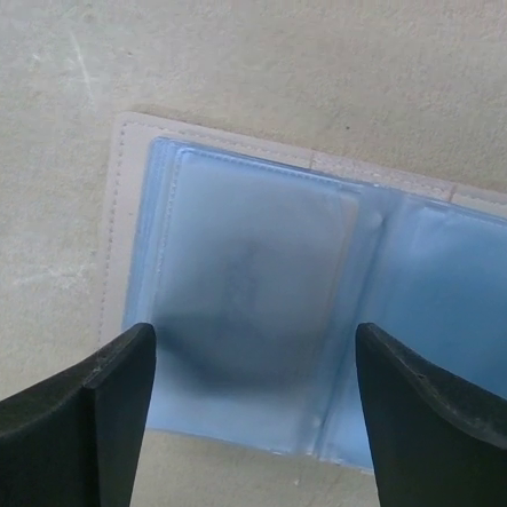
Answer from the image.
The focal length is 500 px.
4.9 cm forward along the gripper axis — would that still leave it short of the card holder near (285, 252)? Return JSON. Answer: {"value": false}
